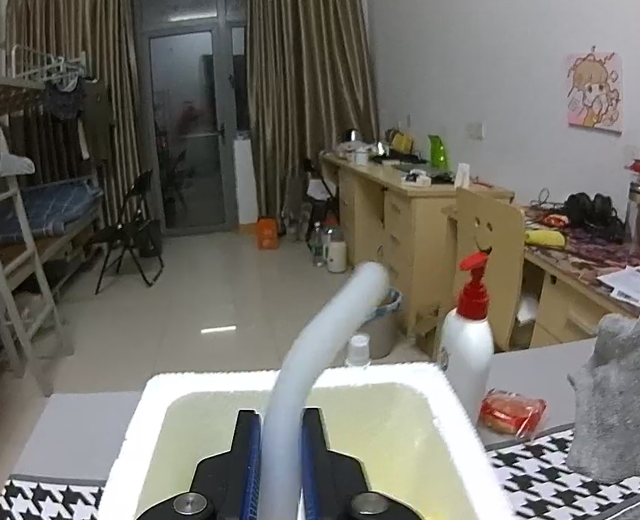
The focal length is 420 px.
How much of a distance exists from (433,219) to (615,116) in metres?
0.92

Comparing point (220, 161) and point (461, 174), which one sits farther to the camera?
point (220, 161)

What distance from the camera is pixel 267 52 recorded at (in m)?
3.37

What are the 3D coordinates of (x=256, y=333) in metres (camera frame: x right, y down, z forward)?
(-0.319, 0.371, 2.098)

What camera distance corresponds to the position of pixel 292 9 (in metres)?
3.29

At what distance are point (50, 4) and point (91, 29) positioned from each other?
57.8 cm

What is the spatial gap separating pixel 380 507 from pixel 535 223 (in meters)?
1.37

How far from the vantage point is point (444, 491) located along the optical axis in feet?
0.56

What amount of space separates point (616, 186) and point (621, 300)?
2.577 feet

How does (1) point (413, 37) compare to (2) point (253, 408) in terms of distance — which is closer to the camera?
(2) point (253, 408)

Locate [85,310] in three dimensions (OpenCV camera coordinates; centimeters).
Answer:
(-147.4, 28.7, 235.2)

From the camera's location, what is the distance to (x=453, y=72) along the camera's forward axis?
7.535 feet

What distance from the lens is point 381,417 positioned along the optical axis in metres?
0.23

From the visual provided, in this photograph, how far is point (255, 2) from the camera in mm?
3213

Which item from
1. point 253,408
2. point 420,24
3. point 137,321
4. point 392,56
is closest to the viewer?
point 253,408

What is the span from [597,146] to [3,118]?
13.920 feet

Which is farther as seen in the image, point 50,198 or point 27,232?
point 50,198

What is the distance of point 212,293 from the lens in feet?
8.43

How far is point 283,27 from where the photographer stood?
3309 mm

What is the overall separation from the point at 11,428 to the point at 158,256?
2.06m

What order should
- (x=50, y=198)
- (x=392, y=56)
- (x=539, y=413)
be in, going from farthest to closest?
(x=392, y=56) > (x=50, y=198) > (x=539, y=413)

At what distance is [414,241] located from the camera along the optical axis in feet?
6.00

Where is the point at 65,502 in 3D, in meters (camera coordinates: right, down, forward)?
(-0.234, 0.220, 0.290)
